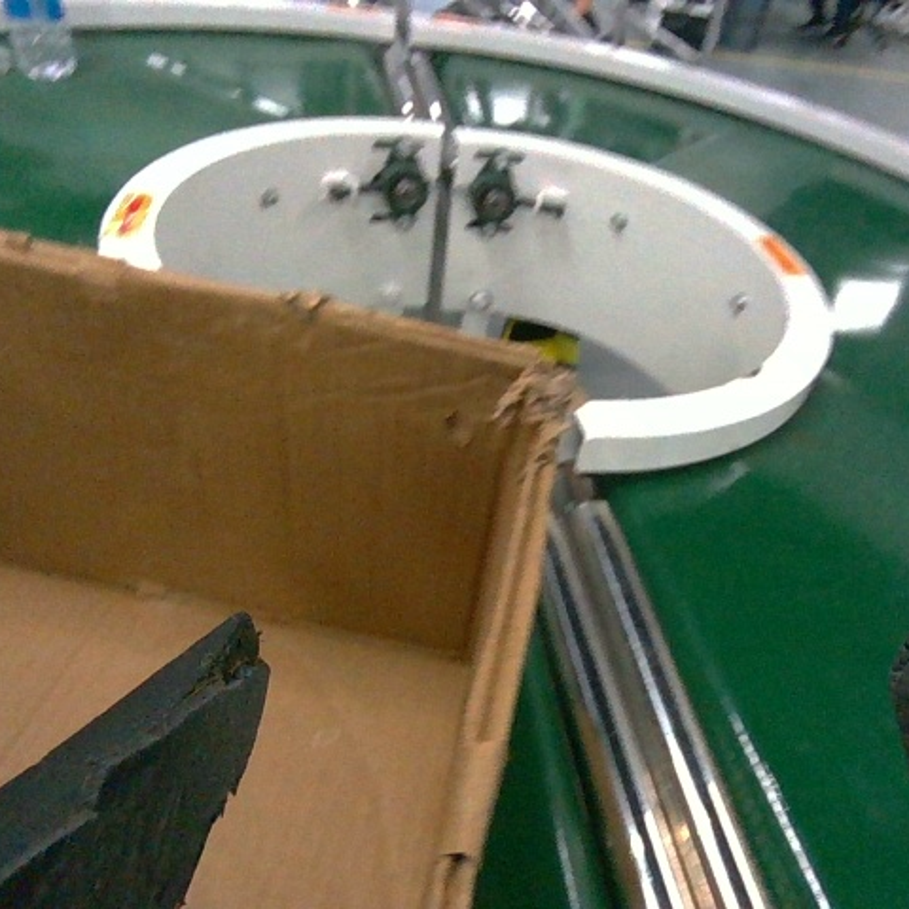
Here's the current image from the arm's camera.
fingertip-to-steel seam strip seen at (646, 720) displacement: Right: 6.1cm, then down: 24.3cm, then forward: 20.1cm
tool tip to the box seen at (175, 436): 25.8cm
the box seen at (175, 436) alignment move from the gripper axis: Left: 14.9cm, then down: 7.4cm
